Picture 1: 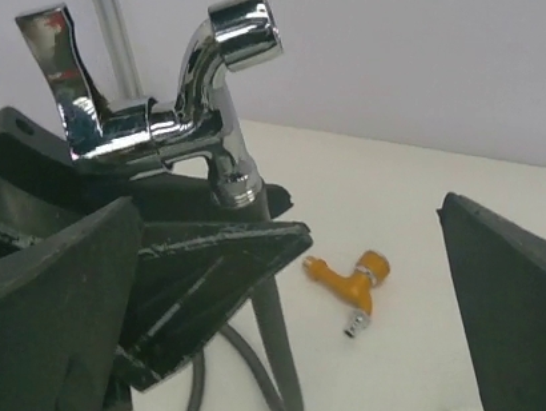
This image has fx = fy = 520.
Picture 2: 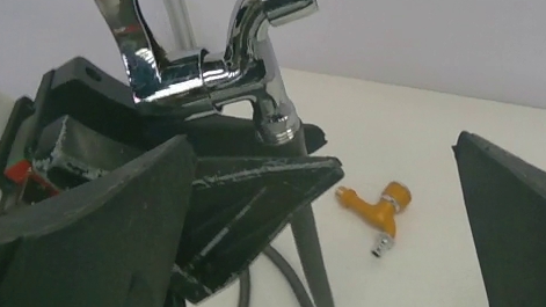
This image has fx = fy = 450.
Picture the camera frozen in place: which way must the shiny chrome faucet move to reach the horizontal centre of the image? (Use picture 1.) Right
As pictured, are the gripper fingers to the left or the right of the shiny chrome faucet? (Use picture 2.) Right
